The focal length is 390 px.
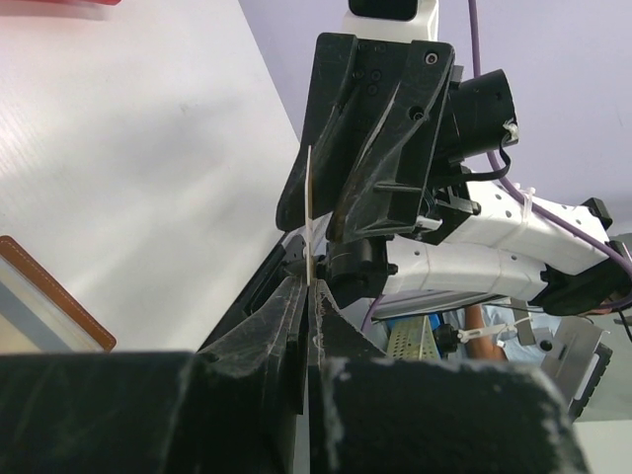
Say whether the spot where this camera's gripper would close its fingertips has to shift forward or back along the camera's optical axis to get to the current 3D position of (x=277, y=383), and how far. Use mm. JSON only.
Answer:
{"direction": "back", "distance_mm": 84}

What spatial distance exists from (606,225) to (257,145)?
0.450m

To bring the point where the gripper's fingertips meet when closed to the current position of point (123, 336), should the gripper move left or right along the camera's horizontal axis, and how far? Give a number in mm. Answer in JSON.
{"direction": "left", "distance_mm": 147}

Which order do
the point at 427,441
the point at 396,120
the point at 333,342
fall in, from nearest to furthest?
the point at 427,441 → the point at 333,342 → the point at 396,120

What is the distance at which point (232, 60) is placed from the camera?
1.832 ft

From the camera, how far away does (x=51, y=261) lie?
26.0 cm

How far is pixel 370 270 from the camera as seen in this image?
1.436ft

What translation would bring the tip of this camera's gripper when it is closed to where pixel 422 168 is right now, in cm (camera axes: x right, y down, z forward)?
(6.0, -5.6, 6.2)

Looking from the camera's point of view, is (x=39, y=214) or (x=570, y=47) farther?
(x=570, y=47)

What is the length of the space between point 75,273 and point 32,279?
3.3 centimetres

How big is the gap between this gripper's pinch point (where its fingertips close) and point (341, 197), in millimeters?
42

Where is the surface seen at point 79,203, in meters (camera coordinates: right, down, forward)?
(-0.182, -0.028, 0.289)

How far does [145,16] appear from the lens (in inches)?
16.14

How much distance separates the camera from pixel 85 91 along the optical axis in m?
0.318

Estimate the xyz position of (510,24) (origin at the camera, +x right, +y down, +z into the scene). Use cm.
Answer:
(29.0, -33.1, 58.3)

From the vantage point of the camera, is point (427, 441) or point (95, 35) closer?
point (427, 441)

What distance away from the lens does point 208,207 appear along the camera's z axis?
429 mm

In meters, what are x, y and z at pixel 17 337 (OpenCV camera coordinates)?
(-0.178, 0.057, 0.225)

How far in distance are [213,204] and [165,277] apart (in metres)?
0.118

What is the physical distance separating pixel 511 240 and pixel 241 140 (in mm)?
357

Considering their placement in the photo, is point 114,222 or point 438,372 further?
point 114,222

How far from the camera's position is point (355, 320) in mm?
719

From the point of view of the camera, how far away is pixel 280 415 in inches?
2.78

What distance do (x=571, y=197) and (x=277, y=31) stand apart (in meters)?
0.603

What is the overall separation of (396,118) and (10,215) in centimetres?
24.6

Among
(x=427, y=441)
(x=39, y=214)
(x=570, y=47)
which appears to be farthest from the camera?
(x=570, y=47)

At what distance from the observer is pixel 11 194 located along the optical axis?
248 millimetres
